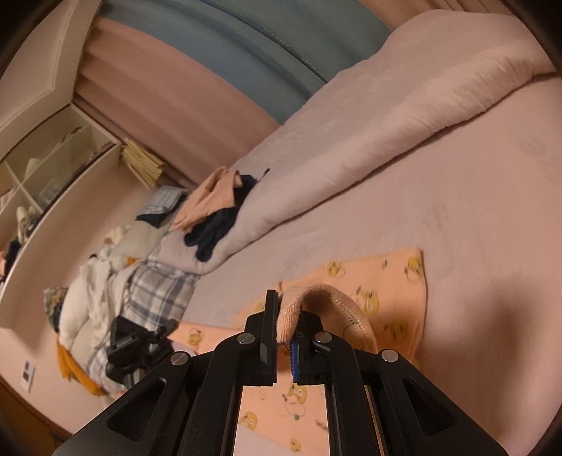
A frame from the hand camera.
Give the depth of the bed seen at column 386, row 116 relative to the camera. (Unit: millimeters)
270 millimeters
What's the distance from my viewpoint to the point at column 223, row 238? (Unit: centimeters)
67.1 centimeters
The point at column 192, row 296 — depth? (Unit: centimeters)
81.9 centimeters
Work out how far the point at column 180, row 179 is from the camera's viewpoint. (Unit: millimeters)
1470 millimeters
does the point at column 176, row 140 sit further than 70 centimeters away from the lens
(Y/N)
Y
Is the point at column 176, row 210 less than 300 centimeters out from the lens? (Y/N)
Y
